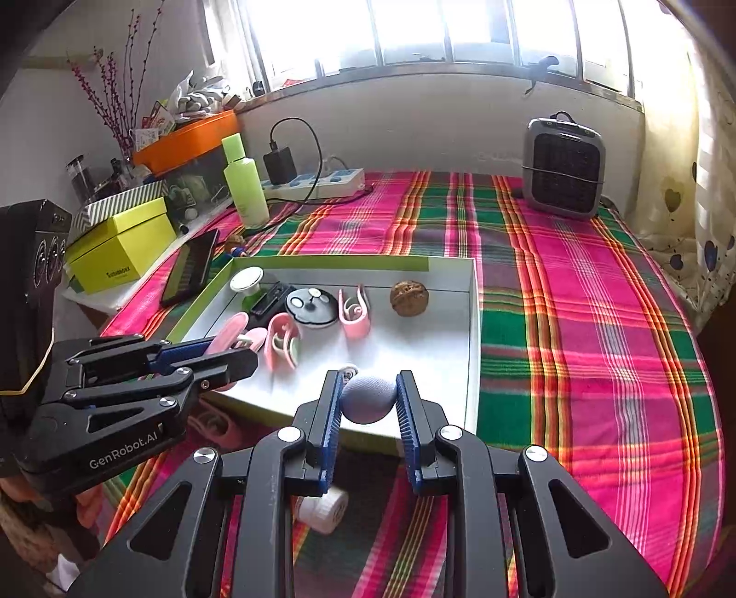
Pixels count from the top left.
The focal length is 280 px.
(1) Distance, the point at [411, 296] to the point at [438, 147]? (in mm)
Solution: The real-world distance between the point at [411, 296] and the point at [438, 147] is approximately 451 mm.
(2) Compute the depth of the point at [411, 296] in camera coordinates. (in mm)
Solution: In camera coordinates, the point at [411, 296] has a depth of 209 mm.
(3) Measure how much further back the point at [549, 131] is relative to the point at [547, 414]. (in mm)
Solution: The depth gap between the point at [547, 414] and the farther point at [549, 131] is 99 mm.
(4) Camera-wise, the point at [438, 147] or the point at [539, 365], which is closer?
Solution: Of the point at [438, 147] and the point at [539, 365], the camera is closer to the point at [539, 365].
